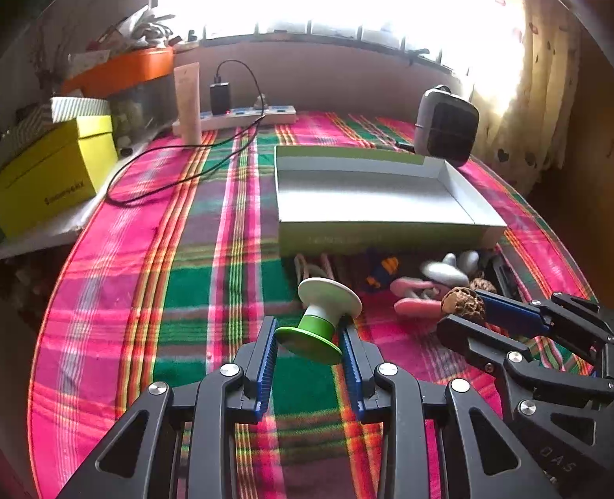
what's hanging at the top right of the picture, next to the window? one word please curtain
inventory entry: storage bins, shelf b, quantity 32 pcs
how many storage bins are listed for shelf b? there are 32 pcs listed for shelf b.
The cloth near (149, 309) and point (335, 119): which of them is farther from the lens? point (335, 119)
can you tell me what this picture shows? a robot gripper holds a green and white spool-shaped object over a table with a bright plaid cloth, with an open box and some small items behind it and a window at the back.
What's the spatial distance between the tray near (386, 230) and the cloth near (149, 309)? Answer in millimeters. 189 mm
